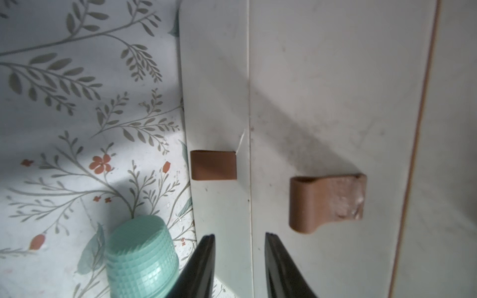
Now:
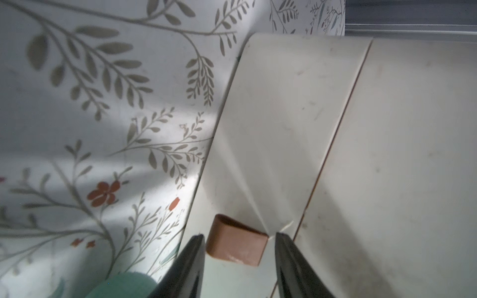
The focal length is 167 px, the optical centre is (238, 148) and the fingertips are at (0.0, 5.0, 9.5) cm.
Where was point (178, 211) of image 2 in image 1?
[174, 173]
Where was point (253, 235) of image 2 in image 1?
[223, 154]
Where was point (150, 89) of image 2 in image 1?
[99, 83]
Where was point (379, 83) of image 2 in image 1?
out of view
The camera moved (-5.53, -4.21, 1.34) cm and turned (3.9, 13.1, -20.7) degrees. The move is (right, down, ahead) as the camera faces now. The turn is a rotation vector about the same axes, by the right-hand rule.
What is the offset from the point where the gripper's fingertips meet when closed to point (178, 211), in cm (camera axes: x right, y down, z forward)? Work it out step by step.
Match in image 1: (174, 173)
Lens distortion: small
With the camera's turn undone = (174, 173) rotated by (-3.9, -13.1, 20.7) degrees = (117, 153)
Disparity in x = 117 − 178 = -61 px
Pixels from centre = 117 − 238 = -121 px
Depth = (focal length × move right − pixels from centre × move ahead) ÷ disparity = (167 × (-5.53) − (-121) × 1.34) ÷ (-61) = (-923.51 − (-162.14)) ÷ (-61) = -761.37 ÷ (-61) = 12.5 cm
Right of the camera ≈ -4.5 cm
Down from the camera ≈ 4.4 cm
Offset = (right, down, depth) − fingertips = (-4.5, 4.4, 12.5) − (0.0, 5.0, 9.5) = (-4.5, -0.6, 3.0) cm
Between the fingers? no
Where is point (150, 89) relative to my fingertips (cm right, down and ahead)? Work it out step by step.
Match in image 1: (99, 83)
Lens distortion: small
With the camera's turn undone = (99, 83) rotated by (-3.9, -13.1, 20.7) degrees = (67, 21)
Disparity in x = 67 − 150 = -83 px
Pixels from centre = 67 − 238 = -171 px
Depth = (focal length × move right − pixels from centre × move ahead) ÷ disparity = (167 × (-5.53) − (-171) × 1.34) ÷ (-83) = (-923.51 − (-229.14)) ÷ (-83) = -694.37 ÷ (-83) = 8.4 cm
Right of the camera ≈ -4.4 cm
Down from the camera ≈ -2.8 cm
Offset = (right, down, depth) − fingertips = (-4.4, -2.8, 8.4) − (0.0, 5.0, 9.5) = (-4.4, -7.8, -1.1) cm
Between the fingers? no
